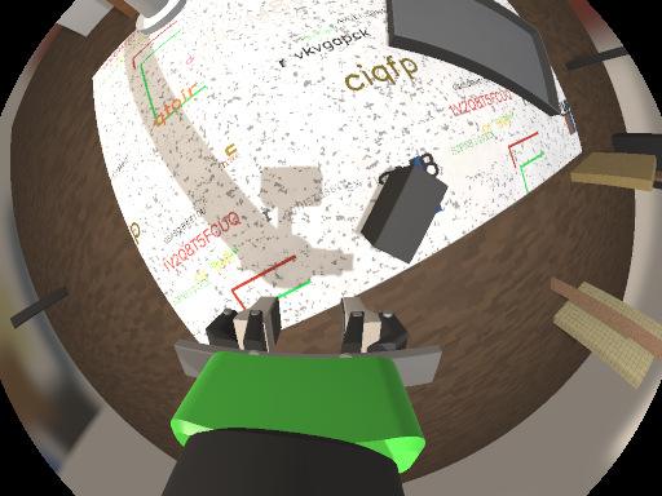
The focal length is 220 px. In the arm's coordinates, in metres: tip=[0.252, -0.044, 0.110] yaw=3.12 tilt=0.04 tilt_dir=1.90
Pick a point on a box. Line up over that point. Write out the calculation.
Box: at (404, 212)
Spot straight below the gripper: (315, 260)
Error right in the picture ~ 0.068 m
Error up in the picture ~ 0.057 m
Picture right, in the arm's axes = (cos(yaw), sin(yaw)) = (cos(3.12), sin(3.12)) = (-1.000, 0.022)
Picture up, in the arm's axes = (-sin(yaw), cos(yaw)) = (-0.022, -1.000)
Move = error right * picture right + error up * picture up = 0.068 * (-1.000, 0.022) + 0.057 * (-0.022, -1.000) = (-0.069, -0.056) m
Target = tip + move = (0.252, -0.044) + (-0.069, -0.056) = (0.183, -0.100) m
Distance to move = sqrt((-0.069)**2 + (-0.056)**2) = 0.089 m
Lined up to begin with (within 0.02 m)? 0.089 >= 0.02, so no
